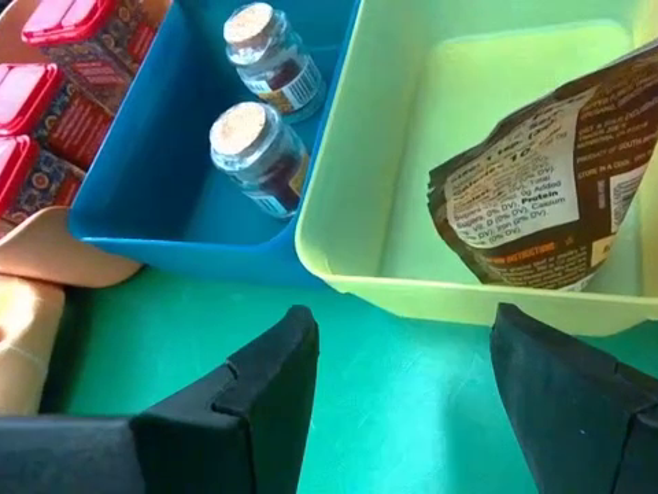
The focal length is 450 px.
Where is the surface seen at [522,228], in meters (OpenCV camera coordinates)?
(0.072, -0.007, 0.160)

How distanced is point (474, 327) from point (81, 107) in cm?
26.0

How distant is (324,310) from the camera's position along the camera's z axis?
0.243 m

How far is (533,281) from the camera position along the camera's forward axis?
17.7 centimetres

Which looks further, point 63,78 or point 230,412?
point 63,78

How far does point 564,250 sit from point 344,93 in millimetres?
115

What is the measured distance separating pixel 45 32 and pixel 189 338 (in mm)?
200

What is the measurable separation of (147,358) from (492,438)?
7.88 inches

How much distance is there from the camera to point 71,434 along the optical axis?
0.120ft

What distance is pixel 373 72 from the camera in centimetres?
22.5

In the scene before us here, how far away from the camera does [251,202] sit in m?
0.287

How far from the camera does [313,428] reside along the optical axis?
21.7 cm

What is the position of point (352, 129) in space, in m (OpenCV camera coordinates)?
(0.012, -0.055, 0.209)

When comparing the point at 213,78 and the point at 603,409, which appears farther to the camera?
the point at 213,78

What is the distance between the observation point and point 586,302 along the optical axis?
134mm

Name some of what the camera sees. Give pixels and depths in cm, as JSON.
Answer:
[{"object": "brown pouch", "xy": [564, 165], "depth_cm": 14.1}]

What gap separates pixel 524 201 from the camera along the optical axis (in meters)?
0.152
